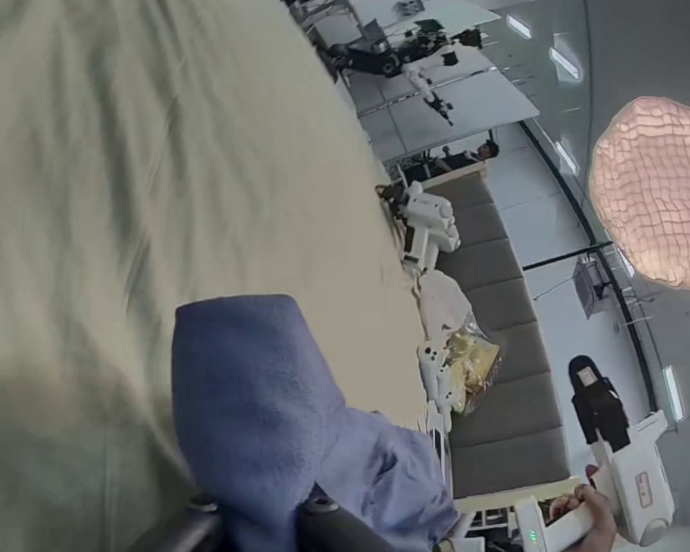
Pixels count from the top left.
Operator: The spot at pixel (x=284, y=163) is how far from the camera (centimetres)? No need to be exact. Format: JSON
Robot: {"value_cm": 36}
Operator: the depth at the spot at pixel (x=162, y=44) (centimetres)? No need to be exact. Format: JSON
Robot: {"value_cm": 21}
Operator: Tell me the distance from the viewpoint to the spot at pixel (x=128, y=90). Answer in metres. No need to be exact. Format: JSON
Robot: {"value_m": 0.16}
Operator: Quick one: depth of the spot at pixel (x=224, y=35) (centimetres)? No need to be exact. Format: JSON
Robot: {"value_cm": 32}
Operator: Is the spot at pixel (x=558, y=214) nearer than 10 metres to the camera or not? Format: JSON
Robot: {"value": true}
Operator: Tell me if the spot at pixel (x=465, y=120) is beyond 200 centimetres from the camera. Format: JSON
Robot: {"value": true}
